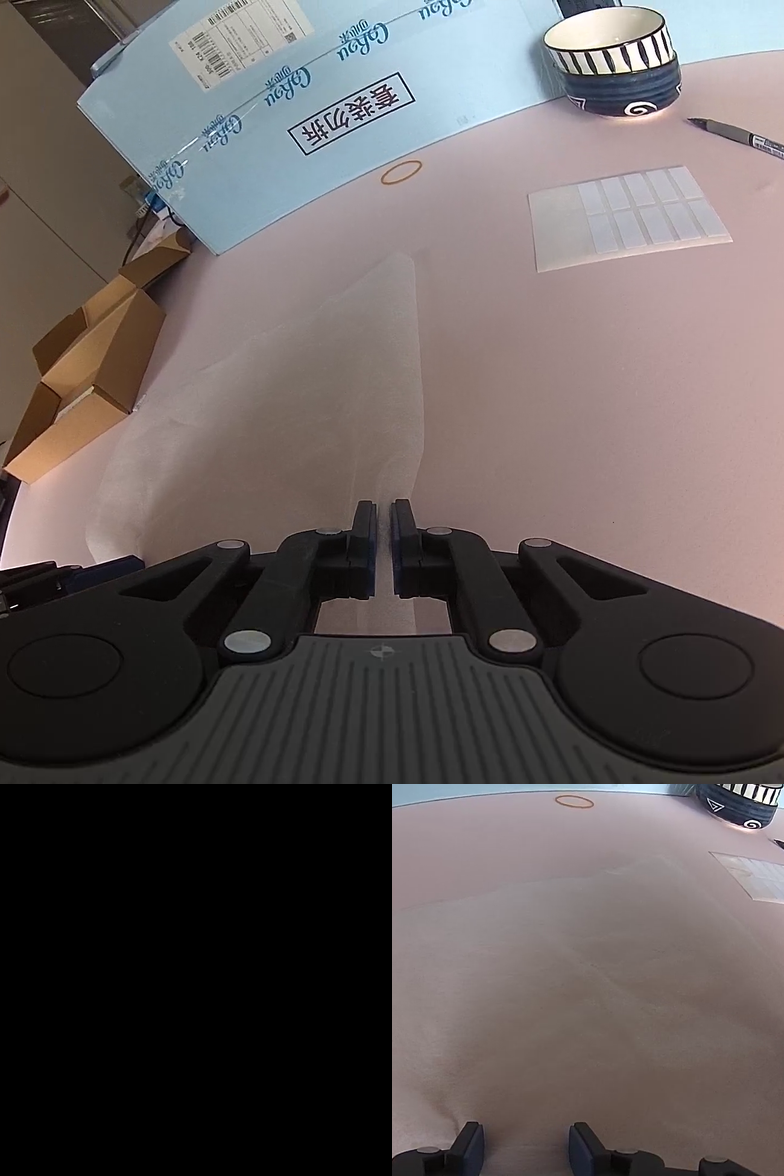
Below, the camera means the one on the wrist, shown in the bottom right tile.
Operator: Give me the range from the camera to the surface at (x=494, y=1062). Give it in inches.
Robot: That's 7.1 inches.
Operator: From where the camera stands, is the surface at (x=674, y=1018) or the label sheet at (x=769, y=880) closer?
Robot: Pretty sure it's the surface at (x=674, y=1018).
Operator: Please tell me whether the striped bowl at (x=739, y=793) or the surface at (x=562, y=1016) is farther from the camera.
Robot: It's the striped bowl at (x=739, y=793).
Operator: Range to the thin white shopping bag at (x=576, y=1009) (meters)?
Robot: 0.213 meters, roughly.
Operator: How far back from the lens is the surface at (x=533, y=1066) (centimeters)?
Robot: Roughly 18.3 centimeters from the viewpoint.
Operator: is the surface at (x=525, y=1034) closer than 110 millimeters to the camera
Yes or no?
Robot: no
